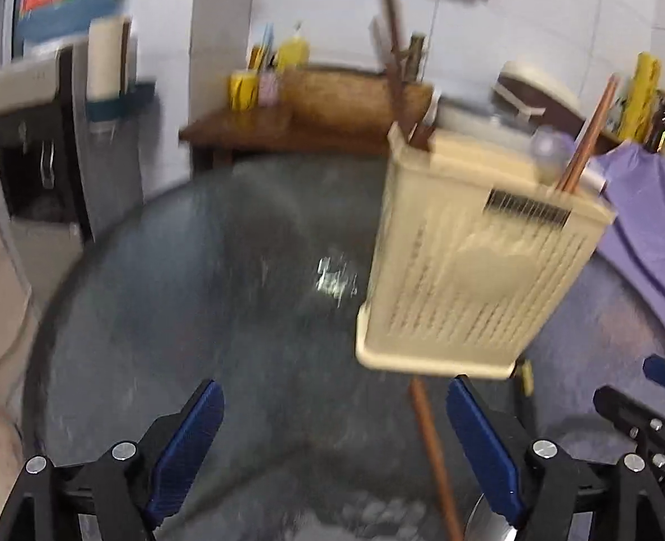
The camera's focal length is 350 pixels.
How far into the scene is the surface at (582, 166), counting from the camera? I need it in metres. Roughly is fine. 0.19 m
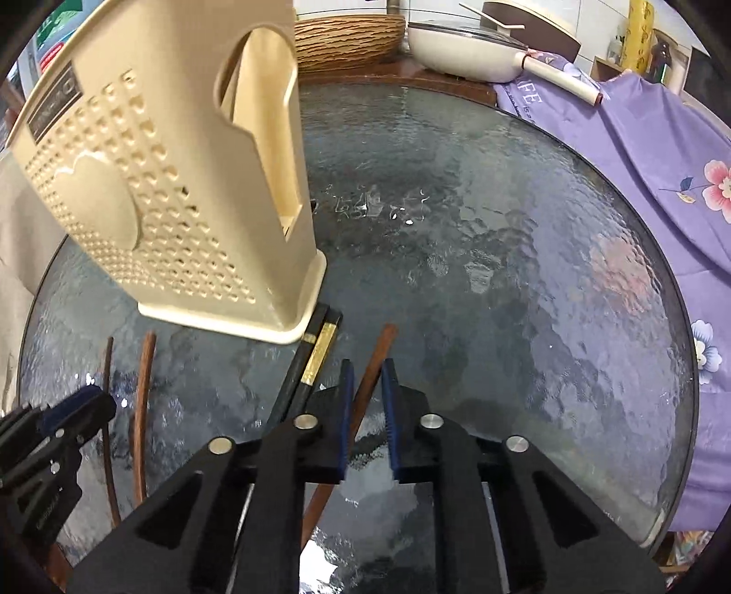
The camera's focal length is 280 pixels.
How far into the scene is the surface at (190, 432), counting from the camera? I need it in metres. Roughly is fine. 0.11 m
